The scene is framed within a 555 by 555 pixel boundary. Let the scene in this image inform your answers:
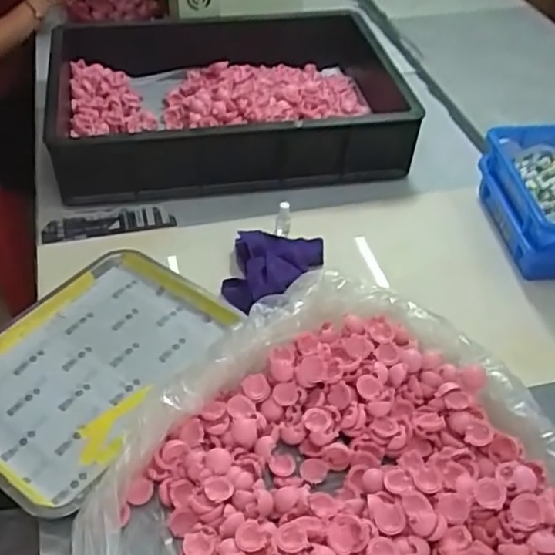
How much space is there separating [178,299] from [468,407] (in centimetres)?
39.8

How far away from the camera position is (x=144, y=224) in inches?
37.10

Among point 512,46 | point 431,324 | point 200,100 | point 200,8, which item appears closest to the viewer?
point 431,324

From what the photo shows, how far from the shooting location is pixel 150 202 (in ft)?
3.222

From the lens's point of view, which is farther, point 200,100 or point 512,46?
point 512,46

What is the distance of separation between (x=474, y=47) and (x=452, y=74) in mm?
83

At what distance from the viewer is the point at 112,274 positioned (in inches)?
33.82

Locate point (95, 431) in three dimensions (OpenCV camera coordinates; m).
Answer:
(-0.208, 0.176, 0.688)

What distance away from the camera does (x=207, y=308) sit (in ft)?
2.713

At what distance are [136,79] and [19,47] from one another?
0.243 metres

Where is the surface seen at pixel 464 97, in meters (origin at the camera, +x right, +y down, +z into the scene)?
(0.382, -0.367, 1.310)

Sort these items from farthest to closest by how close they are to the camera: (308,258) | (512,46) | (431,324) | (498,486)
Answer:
(512,46) > (308,258) > (431,324) > (498,486)

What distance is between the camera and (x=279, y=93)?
115.5 cm

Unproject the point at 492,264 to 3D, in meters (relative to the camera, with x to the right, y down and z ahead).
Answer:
(0.332, -0.018, 0.972)

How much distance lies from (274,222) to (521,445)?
1.538ft

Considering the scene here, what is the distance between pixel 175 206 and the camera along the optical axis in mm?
1004

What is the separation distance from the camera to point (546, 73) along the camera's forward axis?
136.2 cm

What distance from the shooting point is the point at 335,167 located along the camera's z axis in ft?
3.424

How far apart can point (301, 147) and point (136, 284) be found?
1.150 ft

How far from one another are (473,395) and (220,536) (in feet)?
1.091

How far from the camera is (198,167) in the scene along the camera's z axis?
0.974 metres

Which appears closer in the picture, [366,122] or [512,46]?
[366,122]
